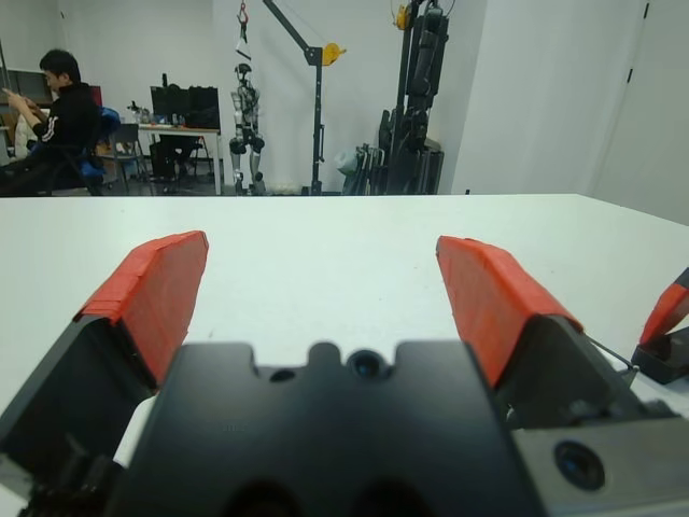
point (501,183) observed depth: 2.10 metres.
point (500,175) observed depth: 2.08 metres.
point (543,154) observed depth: 2.02 metres.
